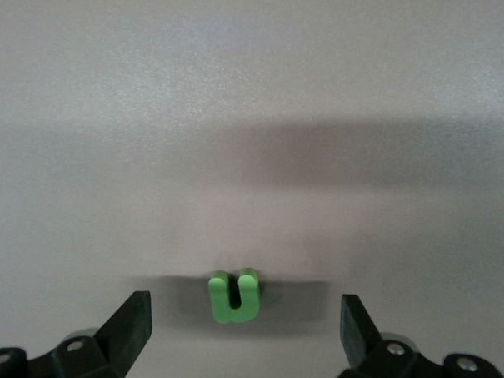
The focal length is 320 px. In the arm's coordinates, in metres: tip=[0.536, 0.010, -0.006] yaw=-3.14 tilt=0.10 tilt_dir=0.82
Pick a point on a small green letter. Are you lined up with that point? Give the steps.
Small green letter: at (248, 299)
Going straight down, the gripper lands at: (246, 309)
Offset right in the picture ~ 0.003 m
Offset up in the picture ~ 0.009 m
Picture right, in the arm's axes = (cos(yaw), sin(yaw)) = (cos(-3.14), sin(-3.14)) = (-1.000, -0.002)
Picture up, in the arm's axes = (-sin(yaw), cos(yaw)) = (0.002, -1.000)
Move = offset right * picture right + offset up * picture up = 0.003 * (-1.000, -0.002) + 0.009 * (0.002, -1.000) = (-0.003, -0.009) m
New position = tip + move = (0.536, 0.010) + (-0.003, -0.009) = (0.533, 0.001) m
Length of the move = sqrt((-0.003)**2 + (-0.009)**2) = 0.009 m
Lined up (within 0.02 m)? 0.009 < 0.02, so yes
